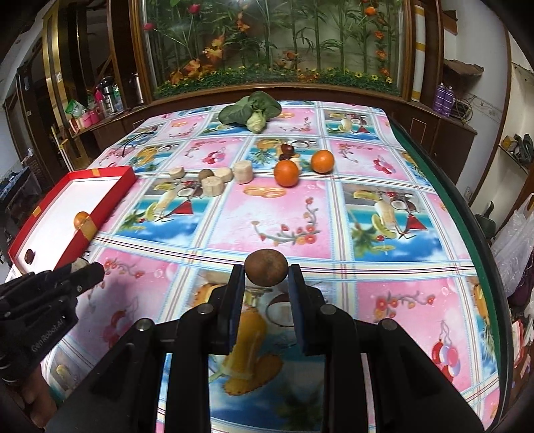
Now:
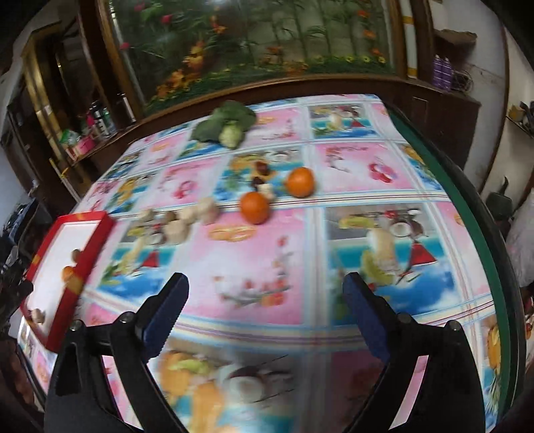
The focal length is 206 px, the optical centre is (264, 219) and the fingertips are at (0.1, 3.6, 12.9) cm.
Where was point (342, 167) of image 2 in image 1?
[352, 158]
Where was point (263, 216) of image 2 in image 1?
[294, 180]
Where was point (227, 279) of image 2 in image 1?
[264, 224]
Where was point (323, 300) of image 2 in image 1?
[346, 243]
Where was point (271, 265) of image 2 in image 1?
[302, 216]
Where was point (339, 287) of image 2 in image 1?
[357, 235]
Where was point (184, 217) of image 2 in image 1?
[220, 175]
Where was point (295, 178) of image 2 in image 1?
[320, 157]
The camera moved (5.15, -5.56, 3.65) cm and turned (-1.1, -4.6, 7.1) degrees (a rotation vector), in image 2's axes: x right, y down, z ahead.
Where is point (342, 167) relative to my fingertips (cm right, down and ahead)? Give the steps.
Same point in image 1: (352, 158)
Lens distortion: too large to triangulate
Depth by eye ~ 25.8 cm
Right of the camera ~ 10.5 cm
Down from the camera ~ -7.1 cm
Offset = (right, down, depth) - fingertips = (10.5, -7.1, 25.8) - (0.1, 3.6, 12.9) = (10.4, -10.7, 12.9) cm
Would closing now pinch that exact spot? no
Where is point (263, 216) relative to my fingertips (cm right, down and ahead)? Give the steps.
Same point in image 1: (294, 180)
Lens distortion: small
Without the rotation = (294, 180) rotated by (1.1, 4.6, -7.1) degrees = (306, 171)
Shift in y = 171 - 216 = -45 px
Pixels from centre = 171 - 219 = -48 px
Depth = (focal length * move down - pixels from centre * move ahead) / shift = (206 * (-5.56) - (-48) * 3.65) / (-45) = (-1145.36 - (-175.2)) / (-45) = -970.16 / (-45) = 21.6 cm
Right of the camera = (x - centre x) * depth / focal length = (263 - 264) * 21.6 / 206 = -0.1 cm
Down from the camera = (y - centre y) * depth / focal length = (216 - 219) * 21.6 / 206 = -0.3 cm
Offset = (right, down, depth) - fingertips = (-0.1, -0.3, 21.6) - (0.1, 3.6, 12.9) = (-0.2, -3.9, 8.7) cm
Would closing now pinch that exact spot? no
